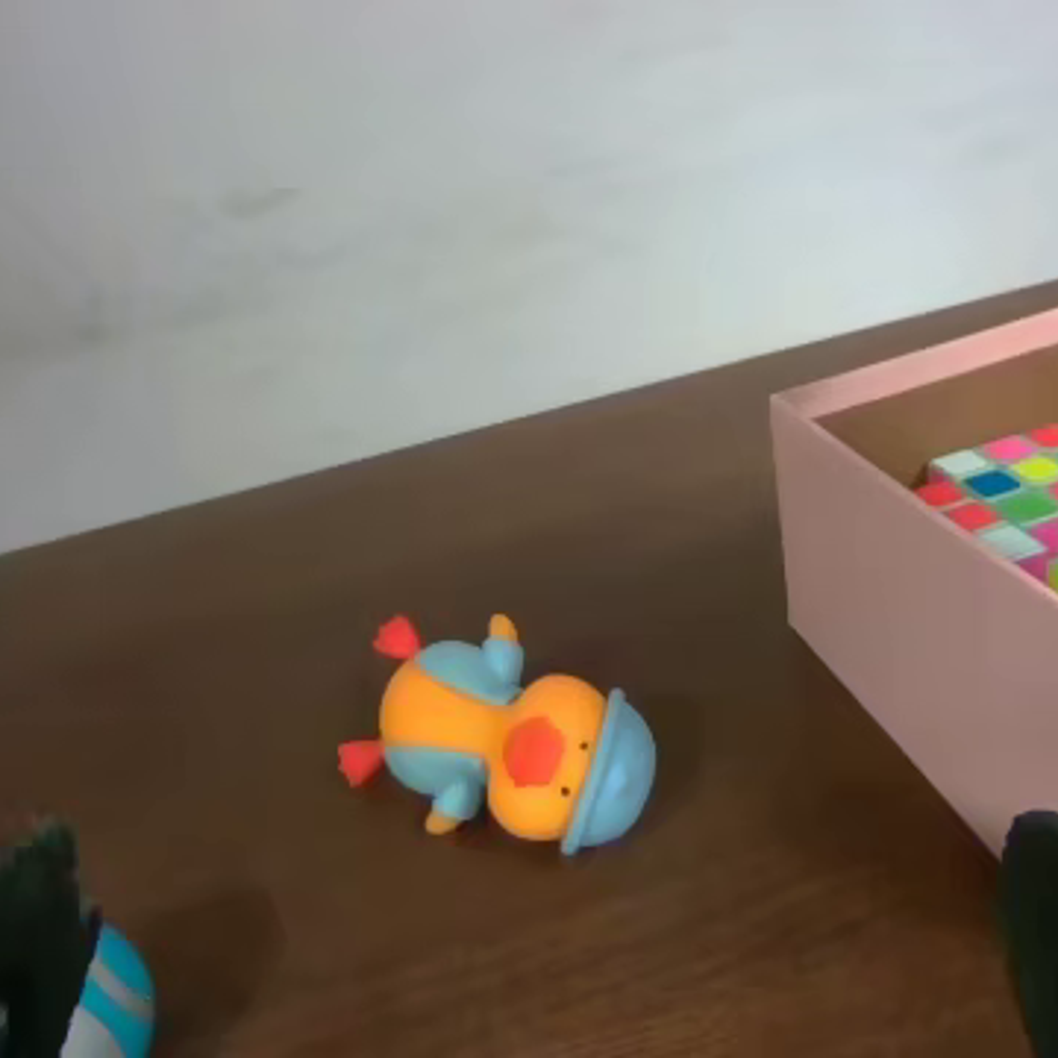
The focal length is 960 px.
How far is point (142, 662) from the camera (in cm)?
46.4
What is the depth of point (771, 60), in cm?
55.7
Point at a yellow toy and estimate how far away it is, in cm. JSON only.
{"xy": [539, 747], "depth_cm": 29.2}
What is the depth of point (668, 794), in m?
0.325
